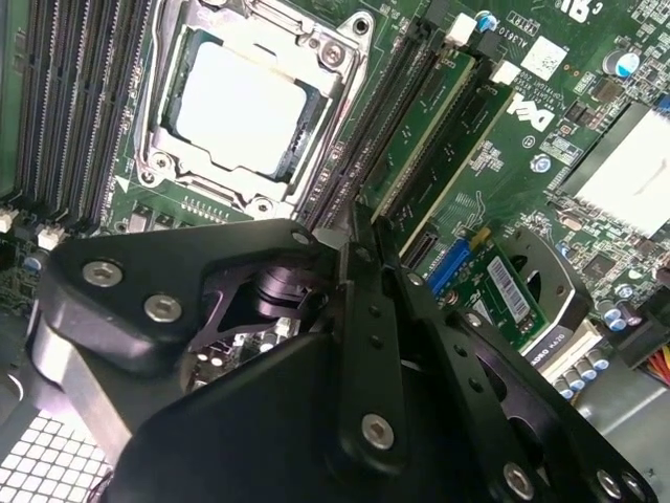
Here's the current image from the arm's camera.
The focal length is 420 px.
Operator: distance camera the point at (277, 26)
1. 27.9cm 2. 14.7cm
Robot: 2
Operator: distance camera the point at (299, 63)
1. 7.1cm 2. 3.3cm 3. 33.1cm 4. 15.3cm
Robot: 4
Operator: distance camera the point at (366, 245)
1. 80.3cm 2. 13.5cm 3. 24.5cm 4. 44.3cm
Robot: 2
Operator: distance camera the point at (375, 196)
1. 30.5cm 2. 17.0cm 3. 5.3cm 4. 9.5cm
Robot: 2
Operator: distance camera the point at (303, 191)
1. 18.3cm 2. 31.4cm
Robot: 1
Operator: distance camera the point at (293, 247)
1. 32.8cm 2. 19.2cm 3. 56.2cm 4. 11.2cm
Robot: 4
